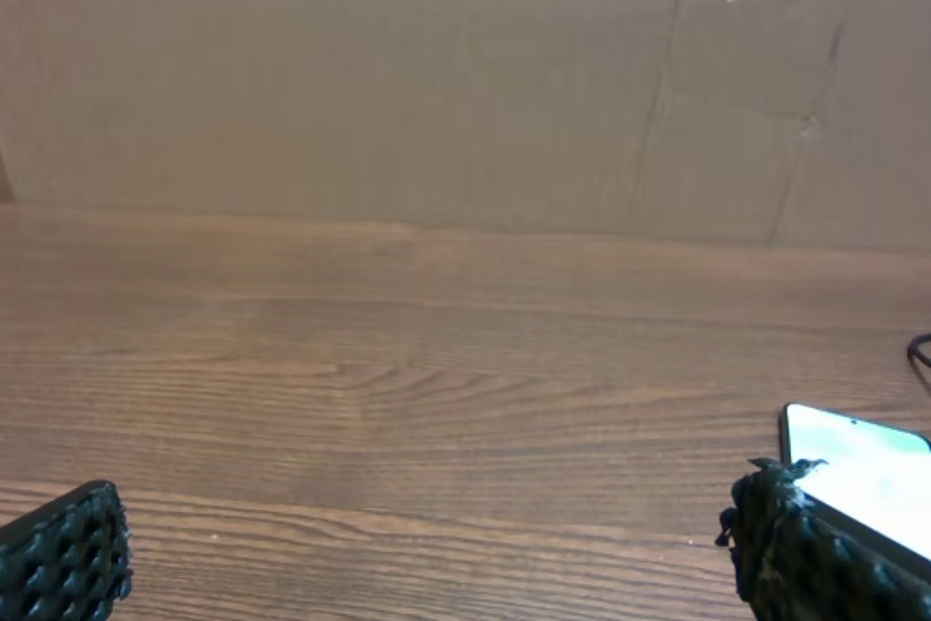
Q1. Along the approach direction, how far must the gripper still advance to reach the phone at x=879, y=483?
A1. The phone at x=879, y=483: 169mm.

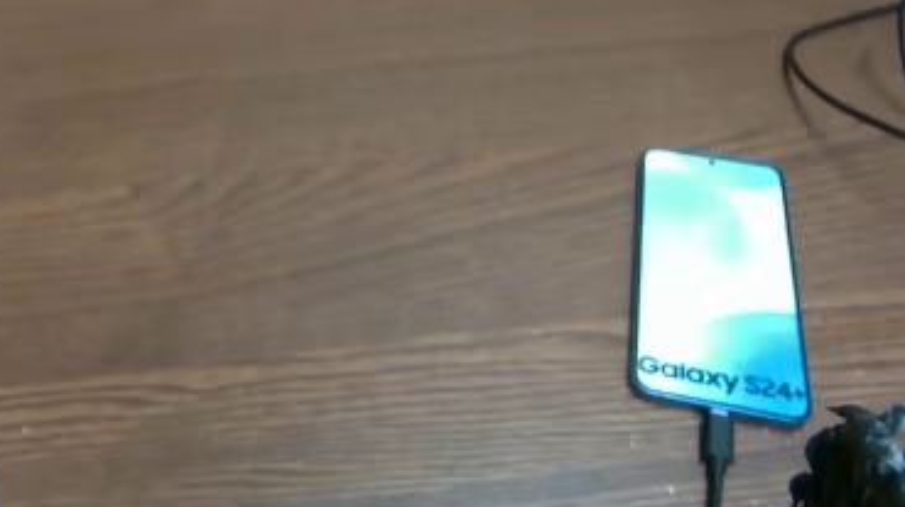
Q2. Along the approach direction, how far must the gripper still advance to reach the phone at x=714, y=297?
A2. The phone at x=714, y=297: 250mm.

